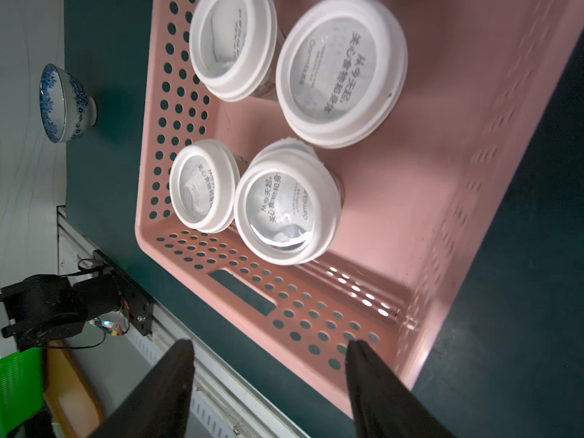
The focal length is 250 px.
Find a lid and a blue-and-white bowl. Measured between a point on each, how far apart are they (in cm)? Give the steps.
Lid: at (341, 66), depth ≈ 13.4 cm
Blue-and-white bowl: at (67, 107), depth ≈ 38.4 cm
Gap in the image plane ≈ 35.8 cm
Depth gap = 38.4 − 13.4 = 25.0 cm
Straight-line distance = √(gap in the image plane² + depth gap²) = √(35.8² + 25.0²) = 43.7 cm
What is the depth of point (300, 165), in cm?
15.1
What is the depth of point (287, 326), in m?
0.178
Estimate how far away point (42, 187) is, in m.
0.551
